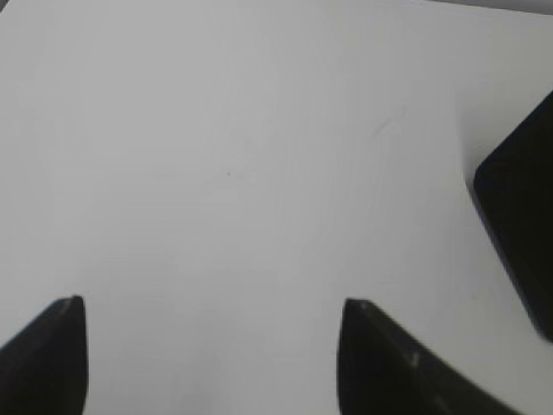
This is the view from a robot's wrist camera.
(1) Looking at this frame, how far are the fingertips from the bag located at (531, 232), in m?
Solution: 0.321
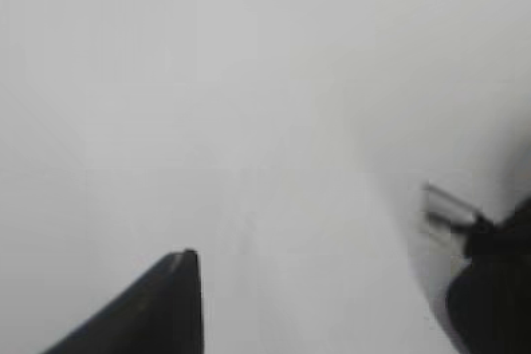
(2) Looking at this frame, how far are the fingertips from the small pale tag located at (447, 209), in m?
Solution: 0.216
